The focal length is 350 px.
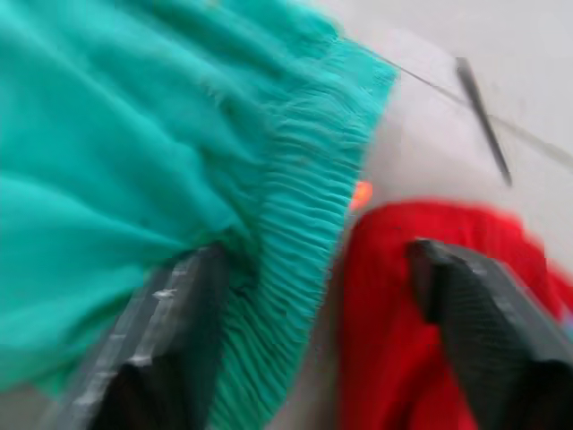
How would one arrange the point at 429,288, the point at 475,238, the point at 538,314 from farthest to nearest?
1. the point at 475,238
2. the point at 429,288
3. the point at 538,314

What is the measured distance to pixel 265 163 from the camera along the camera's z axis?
9.8 centimetres

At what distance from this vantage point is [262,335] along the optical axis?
88 millimetres

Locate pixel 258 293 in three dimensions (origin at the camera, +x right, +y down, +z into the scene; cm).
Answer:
(-0.7, 2.1, 9.1)

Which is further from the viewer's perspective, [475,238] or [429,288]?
[475,238]

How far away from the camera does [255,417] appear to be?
0.086 metres

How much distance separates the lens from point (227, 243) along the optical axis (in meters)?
0.097

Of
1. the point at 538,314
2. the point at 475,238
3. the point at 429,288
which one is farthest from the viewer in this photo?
the point at 475,238

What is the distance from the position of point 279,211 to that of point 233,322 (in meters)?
0.032

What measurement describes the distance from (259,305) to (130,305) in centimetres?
3.4

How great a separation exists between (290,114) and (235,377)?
0.240ft

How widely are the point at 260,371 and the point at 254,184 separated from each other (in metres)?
0.049

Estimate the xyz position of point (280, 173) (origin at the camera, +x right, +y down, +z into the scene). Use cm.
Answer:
(-0.2, -1.1, 9.6)

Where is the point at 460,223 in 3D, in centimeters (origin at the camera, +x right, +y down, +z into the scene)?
(6.1, 0.4, 12.2)

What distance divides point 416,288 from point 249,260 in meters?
0.045

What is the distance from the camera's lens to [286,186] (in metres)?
0.094

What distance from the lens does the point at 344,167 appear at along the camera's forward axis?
0.098 m

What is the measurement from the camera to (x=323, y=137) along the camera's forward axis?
0.099 metres

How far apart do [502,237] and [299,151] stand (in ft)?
0.265

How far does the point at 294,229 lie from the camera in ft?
0.296

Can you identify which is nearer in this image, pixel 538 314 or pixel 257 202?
pixel 538 314

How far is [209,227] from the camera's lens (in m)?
0.097
